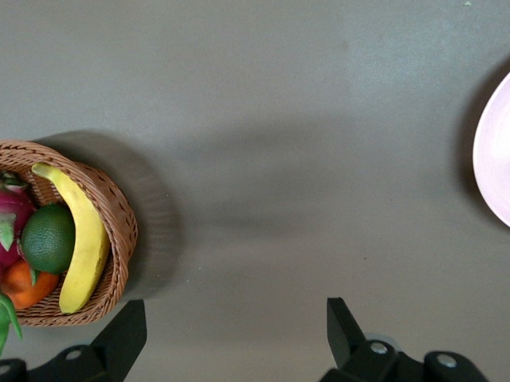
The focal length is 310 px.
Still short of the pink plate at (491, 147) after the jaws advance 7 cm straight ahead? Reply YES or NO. YES.
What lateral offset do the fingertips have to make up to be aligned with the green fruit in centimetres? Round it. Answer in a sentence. The lateral offset of the green fruit from the gripper fingertips is 23 cm to the left.
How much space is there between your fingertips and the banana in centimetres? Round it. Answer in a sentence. The separation between the fingertips and the banana measures 27 cm.
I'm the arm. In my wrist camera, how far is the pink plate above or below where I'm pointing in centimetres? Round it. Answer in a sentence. From the hand camera's perspective, the pink plate is offset from the gripper centerline by 9 cm up.
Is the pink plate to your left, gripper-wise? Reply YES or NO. NO.
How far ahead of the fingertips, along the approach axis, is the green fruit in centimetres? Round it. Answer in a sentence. The green fruit lies ahead of the gripper tips, along the gripper axis, by 20 cm.
